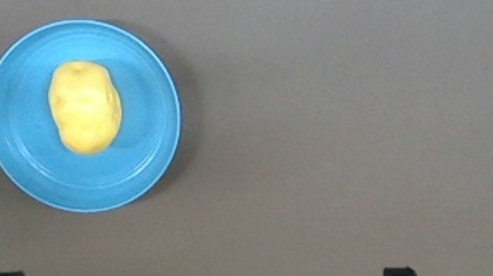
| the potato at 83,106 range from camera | 58 cm |
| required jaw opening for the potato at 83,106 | 7 cm |
